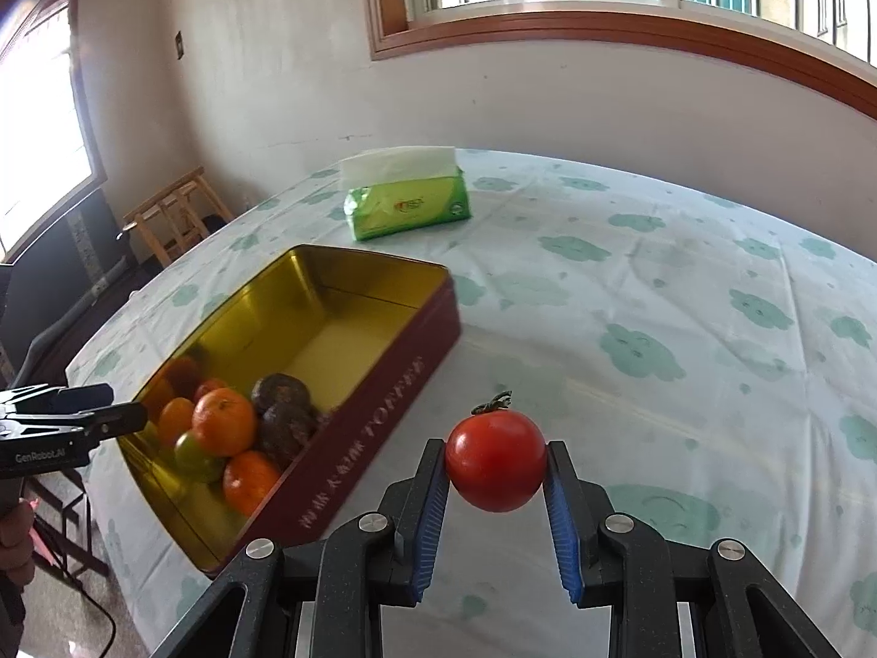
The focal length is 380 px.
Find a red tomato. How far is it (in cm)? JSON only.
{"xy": [496, 468], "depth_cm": 10.1}
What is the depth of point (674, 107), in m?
0.558
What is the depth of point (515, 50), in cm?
63.7
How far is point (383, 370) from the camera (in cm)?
19.6
